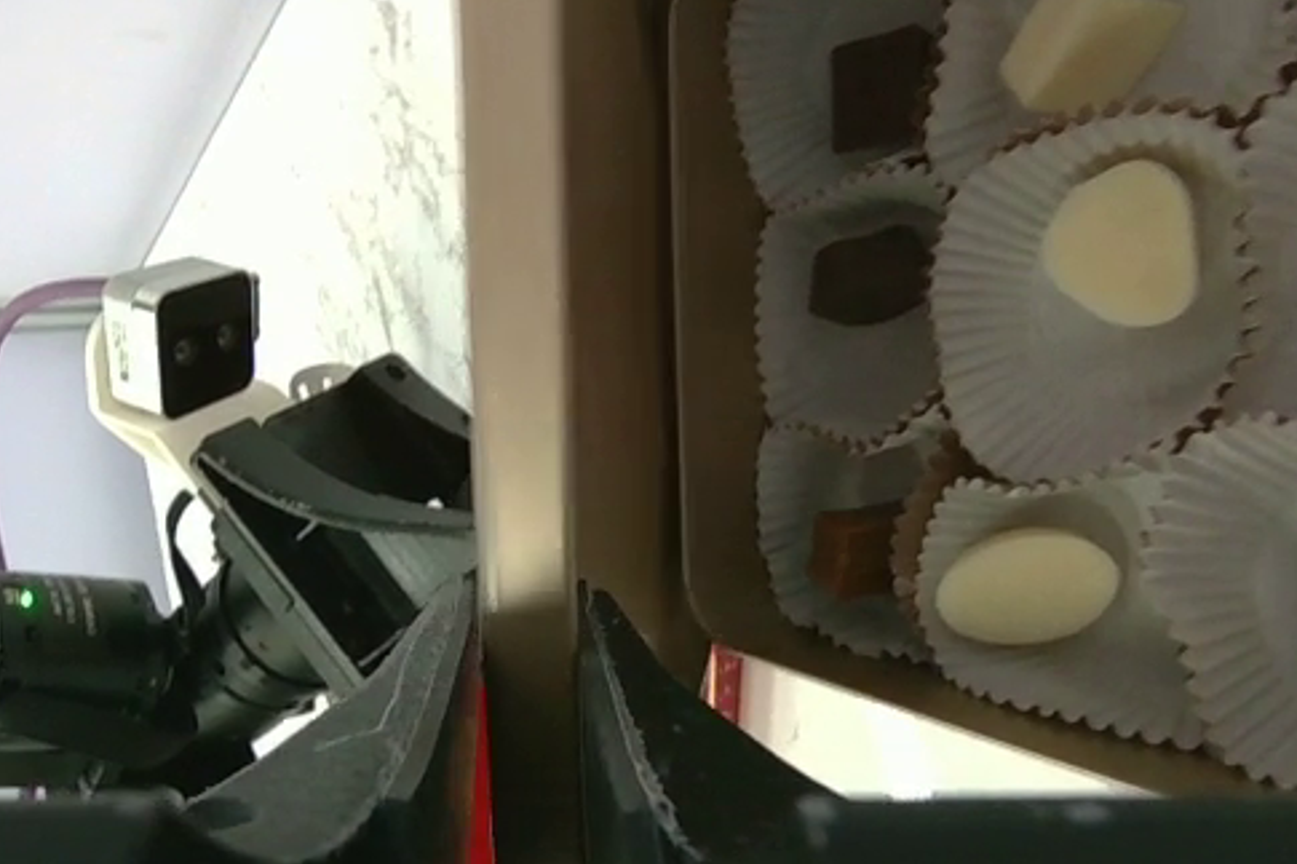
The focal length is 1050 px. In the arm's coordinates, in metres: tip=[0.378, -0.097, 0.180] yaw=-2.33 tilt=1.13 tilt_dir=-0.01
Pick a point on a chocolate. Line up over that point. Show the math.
Chocolate: at (881, 73)
Where the gripper would land: (1065, 503)
Offset right in the image ~ -0.055 m
Offset up in the image ~ 0.102 m
Image right, in the arm's axes = (cos(yaw), sin(yaw)) = (cos(-2.33), sin(-2.33)) = (-0.688, -0.725)
Image up, in the arm's axes = (-sin(yaw), cos(yaw)) = (0.725, -0.688)
Move = offset right * image right + offset up * image up = -0.055 * (-0.688, -0.725) + 0.102 * (0.725, -0.688) = (0.112, -0.030) m
New position = tip + move = (0.378, -0.097) + (0.112, -0.030) = (0.490, -0.127) m
Distance to move = sqrt(0.112**2 + (-0.030)**2) = 0.116 m
Already lined up (within 0.02 m)? 0.116 >= 0.02, so no
